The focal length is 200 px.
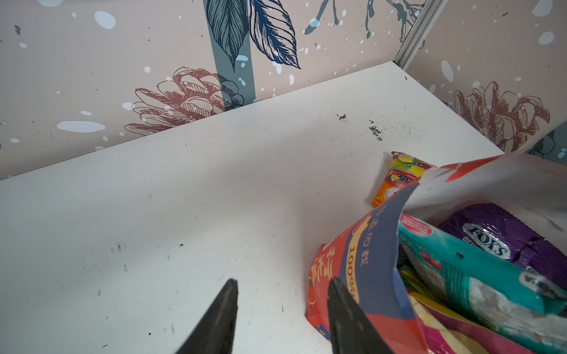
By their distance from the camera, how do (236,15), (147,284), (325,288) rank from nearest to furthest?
(325,288) → (147,284) → (236,15)

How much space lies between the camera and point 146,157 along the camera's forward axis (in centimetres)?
41.9

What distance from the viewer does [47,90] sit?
0.327 metres

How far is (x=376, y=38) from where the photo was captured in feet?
2.004

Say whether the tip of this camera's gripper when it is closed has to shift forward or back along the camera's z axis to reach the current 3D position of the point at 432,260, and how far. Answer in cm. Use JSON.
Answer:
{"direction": "forward", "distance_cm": 7.3}

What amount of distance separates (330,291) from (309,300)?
246 mm

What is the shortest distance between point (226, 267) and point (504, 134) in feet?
2.602

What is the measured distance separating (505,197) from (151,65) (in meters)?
0.535

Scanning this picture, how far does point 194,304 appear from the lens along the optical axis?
30.1 centimetres

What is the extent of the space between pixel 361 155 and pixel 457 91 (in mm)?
433

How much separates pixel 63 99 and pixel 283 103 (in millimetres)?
434

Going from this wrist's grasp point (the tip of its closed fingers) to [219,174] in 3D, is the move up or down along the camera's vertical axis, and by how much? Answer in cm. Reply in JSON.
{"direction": "up", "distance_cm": 4.7}

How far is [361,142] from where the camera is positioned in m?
0.495

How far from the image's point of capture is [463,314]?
166 millimetres

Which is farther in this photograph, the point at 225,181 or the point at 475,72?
the point at 475,72

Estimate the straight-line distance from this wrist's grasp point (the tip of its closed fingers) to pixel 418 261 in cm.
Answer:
15.7

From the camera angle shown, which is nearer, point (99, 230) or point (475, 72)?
point (99, 230)

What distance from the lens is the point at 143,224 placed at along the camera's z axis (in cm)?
35.2

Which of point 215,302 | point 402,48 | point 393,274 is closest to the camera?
point 215,302

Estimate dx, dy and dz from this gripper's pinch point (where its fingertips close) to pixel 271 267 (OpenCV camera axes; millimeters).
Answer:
(-18, 99, 242)

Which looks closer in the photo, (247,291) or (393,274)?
(393,274)

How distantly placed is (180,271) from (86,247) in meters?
0.158

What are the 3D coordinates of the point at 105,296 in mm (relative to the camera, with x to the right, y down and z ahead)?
(-263, 172, 296)

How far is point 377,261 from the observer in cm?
11.1

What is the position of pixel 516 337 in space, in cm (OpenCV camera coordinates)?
(16.4, 10.8, 14.0)

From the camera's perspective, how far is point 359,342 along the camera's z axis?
61 millimetres

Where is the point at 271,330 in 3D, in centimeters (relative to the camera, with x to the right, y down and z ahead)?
(-1.6, 21.8, 29.3)
